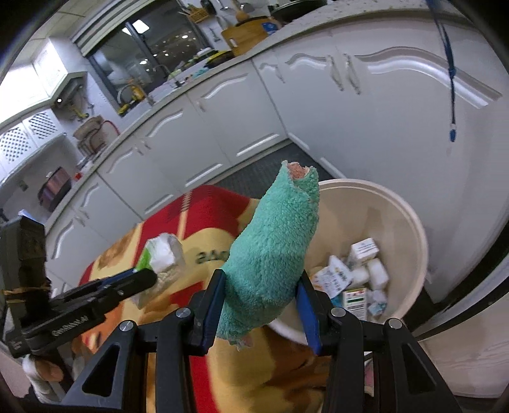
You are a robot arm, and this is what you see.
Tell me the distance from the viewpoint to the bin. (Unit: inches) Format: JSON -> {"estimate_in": 8.5}
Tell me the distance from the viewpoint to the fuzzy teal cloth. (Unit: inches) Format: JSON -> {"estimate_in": 4.0}
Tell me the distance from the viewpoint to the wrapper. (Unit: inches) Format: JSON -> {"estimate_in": 6.4}
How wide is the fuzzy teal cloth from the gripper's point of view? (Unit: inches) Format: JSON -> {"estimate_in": 1.7}
